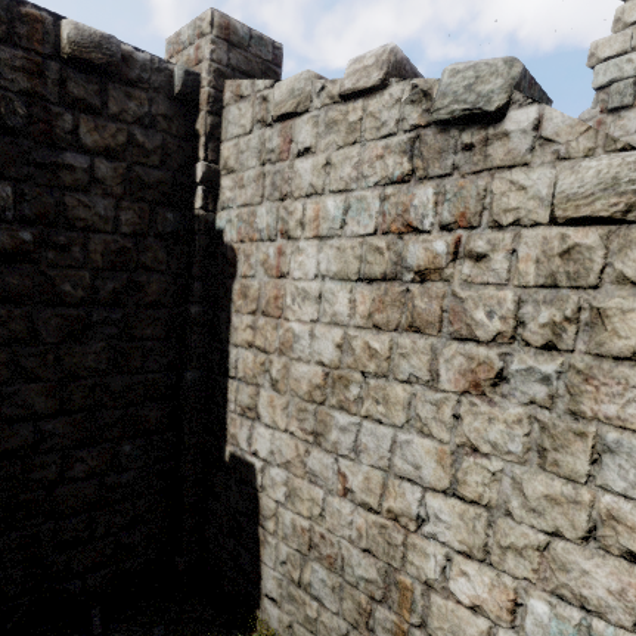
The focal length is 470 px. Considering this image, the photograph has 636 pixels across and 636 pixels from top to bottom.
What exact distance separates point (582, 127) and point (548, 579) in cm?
344

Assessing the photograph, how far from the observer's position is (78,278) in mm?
6170

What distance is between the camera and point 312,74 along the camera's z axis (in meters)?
5.77

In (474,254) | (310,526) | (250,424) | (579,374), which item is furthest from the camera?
(250,424)

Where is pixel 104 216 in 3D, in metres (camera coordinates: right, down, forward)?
(-2.78, -1.28, 6.35)

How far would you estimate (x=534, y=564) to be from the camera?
3586mm

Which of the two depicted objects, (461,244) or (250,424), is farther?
(250,424)

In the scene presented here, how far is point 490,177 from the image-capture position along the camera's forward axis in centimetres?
410

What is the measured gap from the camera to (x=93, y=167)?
6248 mm

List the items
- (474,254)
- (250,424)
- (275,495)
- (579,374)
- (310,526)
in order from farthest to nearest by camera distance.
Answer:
(250,424) → (275,495) → (310,526) → (474,254) → (579,374)

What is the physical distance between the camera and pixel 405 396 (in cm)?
455

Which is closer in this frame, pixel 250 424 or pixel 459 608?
pixel 459 608

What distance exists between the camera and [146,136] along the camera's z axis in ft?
22.0

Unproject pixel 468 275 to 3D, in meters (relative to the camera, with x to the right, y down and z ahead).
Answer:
(1.31, -0.35, 4.17)

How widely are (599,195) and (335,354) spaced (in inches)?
112

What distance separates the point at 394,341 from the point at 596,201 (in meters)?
2.02

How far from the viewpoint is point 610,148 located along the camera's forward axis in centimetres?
349

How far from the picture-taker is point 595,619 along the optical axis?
327cm

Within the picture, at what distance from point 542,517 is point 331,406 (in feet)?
7.89

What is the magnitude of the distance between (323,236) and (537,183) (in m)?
2.34

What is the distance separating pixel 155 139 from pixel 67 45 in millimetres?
1340

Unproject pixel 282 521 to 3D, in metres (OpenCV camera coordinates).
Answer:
(-0.45, 2.63, 5.79)

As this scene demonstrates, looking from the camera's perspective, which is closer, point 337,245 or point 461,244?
point 461,244
